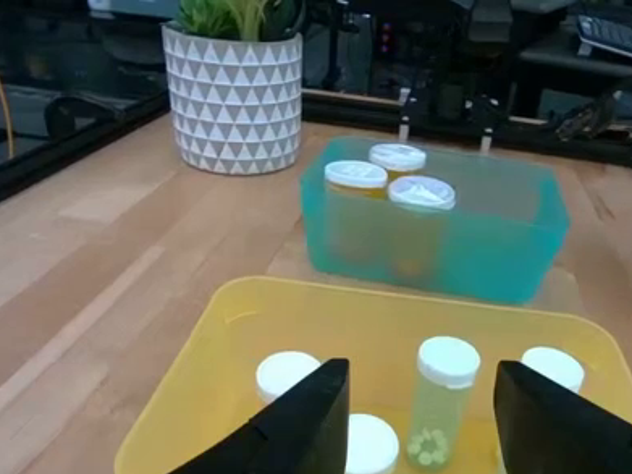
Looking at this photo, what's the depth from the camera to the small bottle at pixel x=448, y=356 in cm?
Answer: 22.7
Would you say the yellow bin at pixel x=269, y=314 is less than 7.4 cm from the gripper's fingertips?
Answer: no
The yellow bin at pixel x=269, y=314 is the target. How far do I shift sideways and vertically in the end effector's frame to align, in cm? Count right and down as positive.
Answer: [-6.4, 4.2]
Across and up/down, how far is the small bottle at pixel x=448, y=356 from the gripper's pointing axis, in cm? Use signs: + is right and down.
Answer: [2.1, 4.6]
